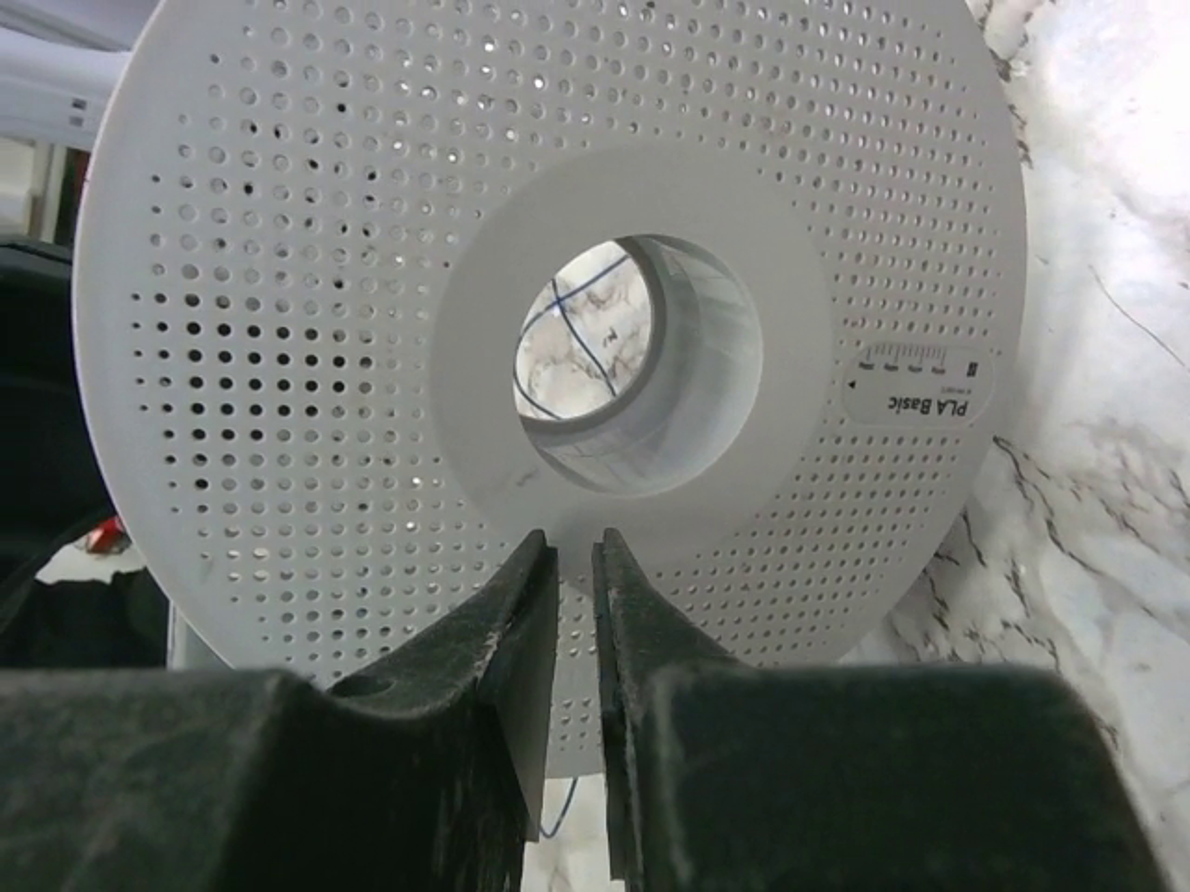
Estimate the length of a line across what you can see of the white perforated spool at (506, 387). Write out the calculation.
Physical span ≈ 19.3 cm
Opposite edges: (84, 387), (1001, 387)
Apparent span = 1001 − 84 = 917 px
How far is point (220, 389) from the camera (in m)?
0.12
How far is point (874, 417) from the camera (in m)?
0.17
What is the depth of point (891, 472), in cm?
17.8
